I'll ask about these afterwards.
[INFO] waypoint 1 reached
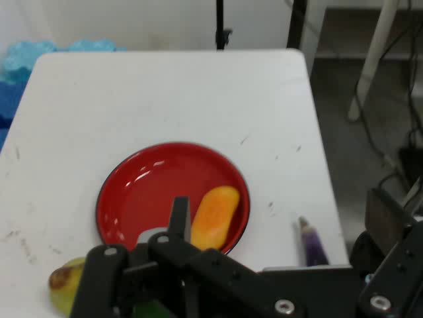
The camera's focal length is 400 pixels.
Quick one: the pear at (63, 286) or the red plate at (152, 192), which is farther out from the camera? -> red plate
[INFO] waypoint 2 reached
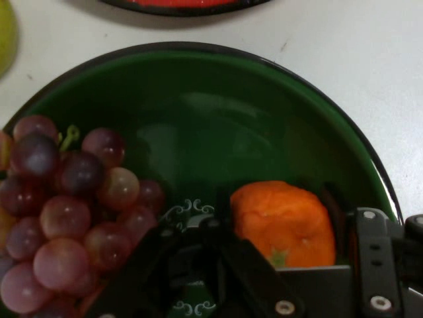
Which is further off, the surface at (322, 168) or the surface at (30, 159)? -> surface at (322, 168)
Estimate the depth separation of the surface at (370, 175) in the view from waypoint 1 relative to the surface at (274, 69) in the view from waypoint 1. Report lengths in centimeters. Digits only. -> 73.7
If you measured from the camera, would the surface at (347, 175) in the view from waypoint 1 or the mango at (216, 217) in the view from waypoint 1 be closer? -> mango at (216, 217) in the view from waypoint 1
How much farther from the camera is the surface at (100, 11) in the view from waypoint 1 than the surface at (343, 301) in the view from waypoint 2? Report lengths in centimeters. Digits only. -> 113.5
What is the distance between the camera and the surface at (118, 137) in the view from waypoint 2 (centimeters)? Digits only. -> 20.6
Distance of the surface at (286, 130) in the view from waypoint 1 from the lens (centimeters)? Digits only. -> 75.7
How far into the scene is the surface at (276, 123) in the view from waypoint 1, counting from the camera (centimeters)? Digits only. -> 77.0
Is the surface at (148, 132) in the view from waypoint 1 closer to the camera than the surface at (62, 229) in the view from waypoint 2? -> No
